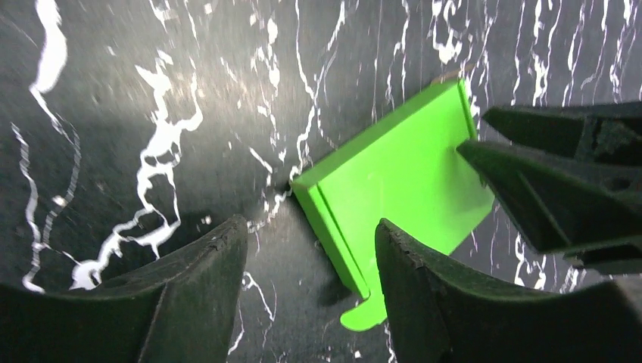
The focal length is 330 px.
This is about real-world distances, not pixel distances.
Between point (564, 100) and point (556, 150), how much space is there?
0.555 ft

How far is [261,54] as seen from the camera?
0.17 meters

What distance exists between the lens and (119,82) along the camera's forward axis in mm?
137

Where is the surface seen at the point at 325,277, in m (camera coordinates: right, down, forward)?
(0.006, 0.059, 0.209)

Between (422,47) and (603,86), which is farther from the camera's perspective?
(603,86)

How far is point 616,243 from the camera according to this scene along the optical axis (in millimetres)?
153

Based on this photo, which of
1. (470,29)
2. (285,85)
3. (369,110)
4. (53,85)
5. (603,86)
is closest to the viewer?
(53,85)

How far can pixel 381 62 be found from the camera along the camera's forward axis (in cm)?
20.5

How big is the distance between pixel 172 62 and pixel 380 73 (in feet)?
0.40

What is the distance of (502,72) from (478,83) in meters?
0.03

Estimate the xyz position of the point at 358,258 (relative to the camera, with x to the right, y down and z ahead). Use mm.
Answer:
(25, 42, 186)

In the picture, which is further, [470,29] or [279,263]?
[470,29]

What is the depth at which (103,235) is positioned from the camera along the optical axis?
0.14m

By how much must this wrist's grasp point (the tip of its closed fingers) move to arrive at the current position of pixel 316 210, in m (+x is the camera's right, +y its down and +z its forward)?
(0.003, -0.004, 0.022)

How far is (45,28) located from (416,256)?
15.7 cm

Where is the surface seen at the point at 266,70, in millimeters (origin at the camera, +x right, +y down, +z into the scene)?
(-25, -59, 169)

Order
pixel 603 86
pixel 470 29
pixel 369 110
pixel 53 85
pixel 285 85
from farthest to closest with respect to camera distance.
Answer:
pixel 603 86
pixel 470 29
pixel 369 110
pixel 285 85
pixel 53 85

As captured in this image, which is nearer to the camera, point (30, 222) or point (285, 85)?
point (30, 222)

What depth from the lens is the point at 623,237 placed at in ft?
0.49

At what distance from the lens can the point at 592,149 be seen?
0.19m

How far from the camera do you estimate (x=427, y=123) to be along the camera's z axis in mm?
198

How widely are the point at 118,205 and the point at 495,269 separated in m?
0.32

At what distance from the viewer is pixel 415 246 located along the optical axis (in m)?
0.10

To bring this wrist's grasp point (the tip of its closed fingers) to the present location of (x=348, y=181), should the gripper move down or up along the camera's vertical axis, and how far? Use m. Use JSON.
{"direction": "up", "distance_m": 0.019}

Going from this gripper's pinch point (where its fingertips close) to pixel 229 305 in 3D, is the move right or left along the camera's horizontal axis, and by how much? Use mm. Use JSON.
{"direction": "left", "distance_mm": 29}

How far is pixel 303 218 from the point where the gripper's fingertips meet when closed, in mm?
45

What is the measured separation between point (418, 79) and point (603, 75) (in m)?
0.29
